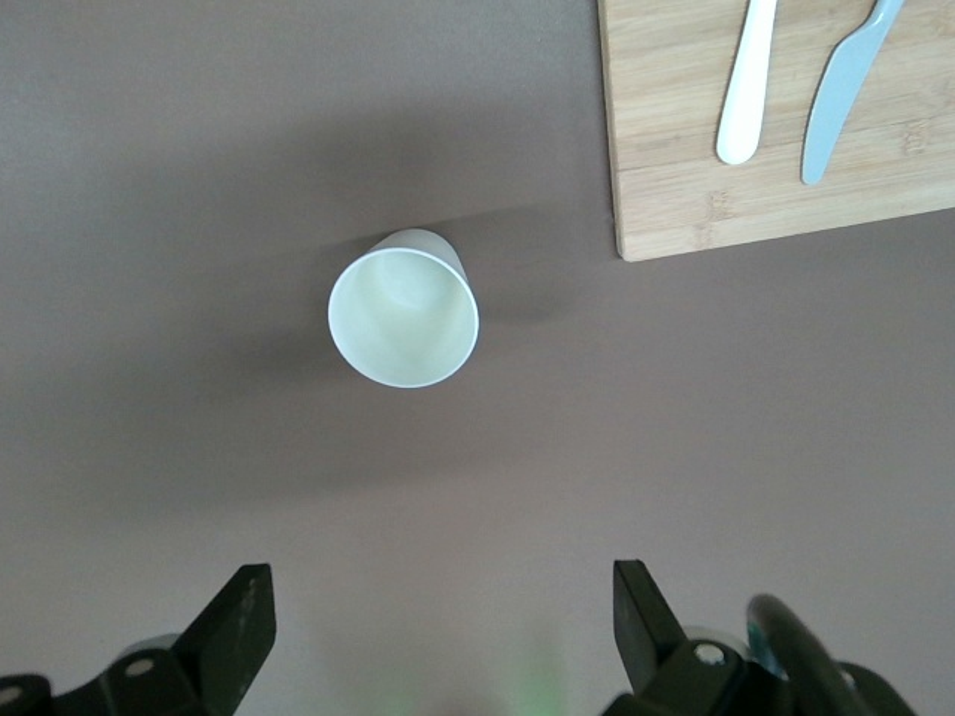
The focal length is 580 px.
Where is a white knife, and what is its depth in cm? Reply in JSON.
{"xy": [743, 82], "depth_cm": 30.0}
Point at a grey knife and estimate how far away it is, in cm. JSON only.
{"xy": [836, 91], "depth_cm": 30.6}
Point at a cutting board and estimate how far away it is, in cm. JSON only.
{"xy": [672, 157], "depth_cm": 32.2}
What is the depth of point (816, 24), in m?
0.293
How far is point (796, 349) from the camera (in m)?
0.393
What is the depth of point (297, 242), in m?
0.353
